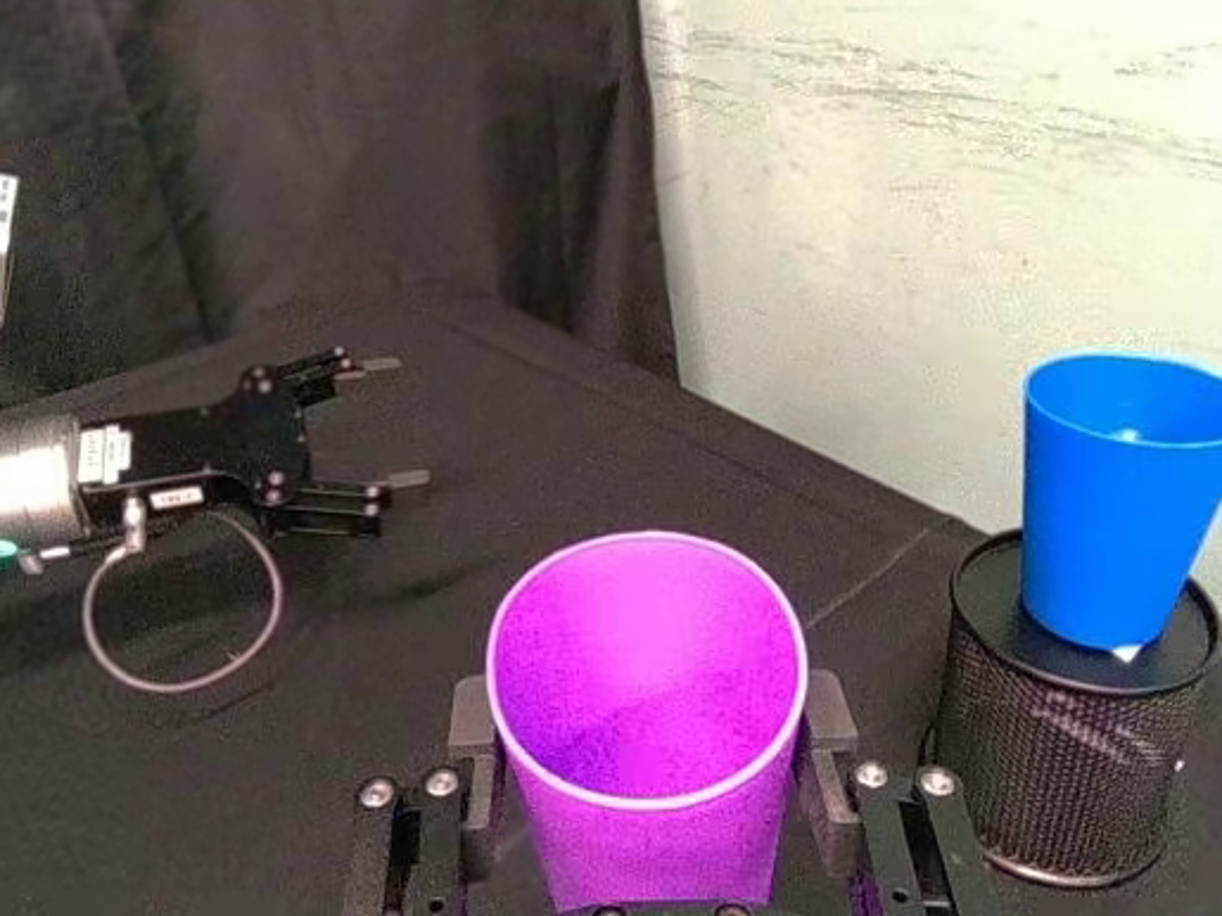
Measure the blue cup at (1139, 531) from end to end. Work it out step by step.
Real size ≈ 9.4 cm
Edge pixels: (1137, 645), (1143, 358)
Apparent size = sqrt((1143 - 1137)^2 + (645 - 358)^2) = 287 px
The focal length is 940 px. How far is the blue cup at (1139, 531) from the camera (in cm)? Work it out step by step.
Depth = focal length * real size / apparent size = 940 * 9.4 / 287 = 30.8 cm
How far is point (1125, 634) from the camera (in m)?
0.297
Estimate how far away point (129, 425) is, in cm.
42.8
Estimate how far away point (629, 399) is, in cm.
67.8
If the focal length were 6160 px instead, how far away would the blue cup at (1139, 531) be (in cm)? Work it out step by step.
Depth = focal length * real size / apparent size = 6160 * 9.4 / 287 = 201.8 cm
